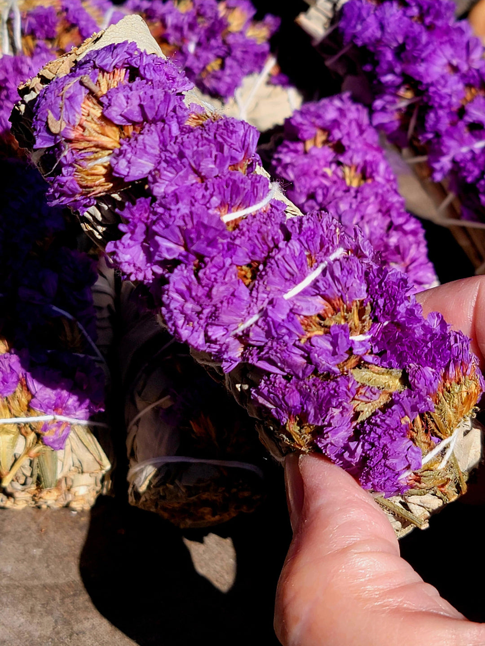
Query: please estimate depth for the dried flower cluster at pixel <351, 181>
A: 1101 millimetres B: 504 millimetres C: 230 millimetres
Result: C
